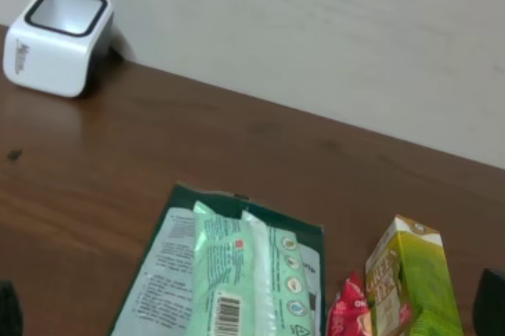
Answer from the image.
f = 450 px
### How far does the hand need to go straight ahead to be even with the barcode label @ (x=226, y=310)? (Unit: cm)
About 12.7 cm

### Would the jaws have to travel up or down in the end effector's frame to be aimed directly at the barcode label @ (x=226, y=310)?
Down

